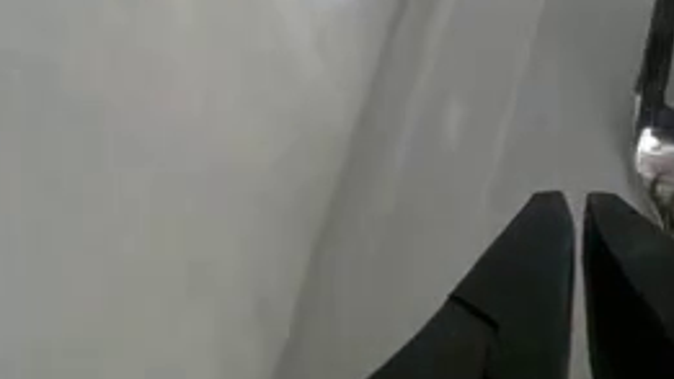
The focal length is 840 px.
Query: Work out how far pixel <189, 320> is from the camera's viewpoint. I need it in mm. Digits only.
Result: 180
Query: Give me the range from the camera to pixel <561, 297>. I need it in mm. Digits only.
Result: 75
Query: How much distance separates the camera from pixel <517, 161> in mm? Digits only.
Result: 153
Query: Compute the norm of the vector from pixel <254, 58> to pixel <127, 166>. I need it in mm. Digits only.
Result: 37
